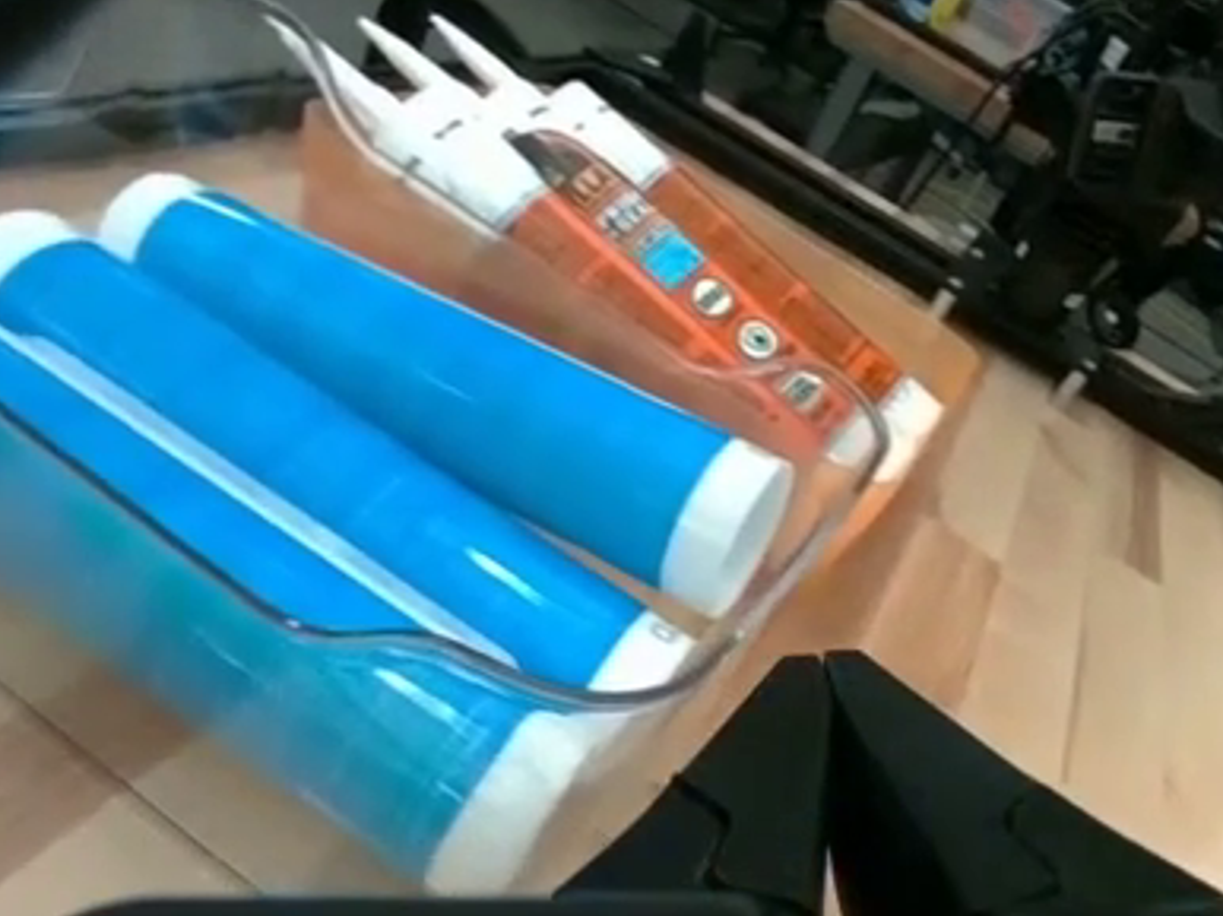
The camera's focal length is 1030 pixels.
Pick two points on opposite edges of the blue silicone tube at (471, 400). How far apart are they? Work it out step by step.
Actual size: about 22.1 cm
Opposite edges: (104, 217), (764, 547)
Apparent size = sqrt((764 - 104)^2 + (547 - 217)^2) = 738 px
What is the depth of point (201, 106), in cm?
42.7
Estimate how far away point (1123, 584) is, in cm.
54.1
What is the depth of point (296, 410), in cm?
26.3
